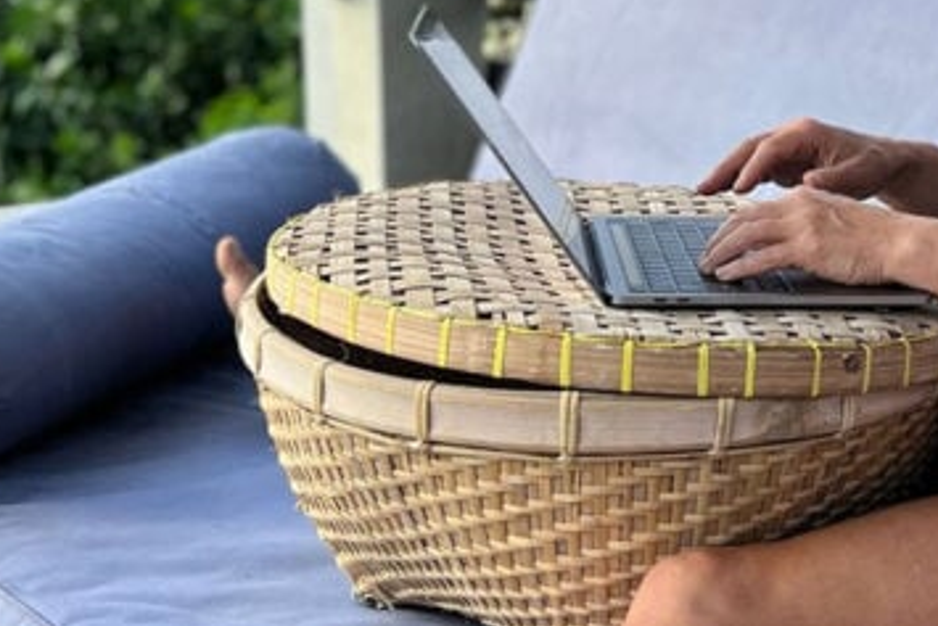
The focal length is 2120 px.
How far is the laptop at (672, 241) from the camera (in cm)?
151.5
